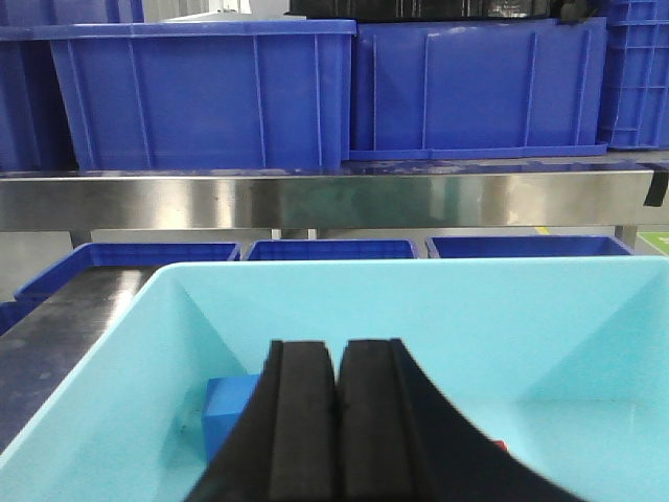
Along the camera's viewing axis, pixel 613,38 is 27.3 inches out.
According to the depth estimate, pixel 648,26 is 26.2 inches from the camera.
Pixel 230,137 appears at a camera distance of 23.7 inches.
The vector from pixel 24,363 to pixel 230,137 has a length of 12.4 inches.
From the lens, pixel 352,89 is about 26.8 inches away.
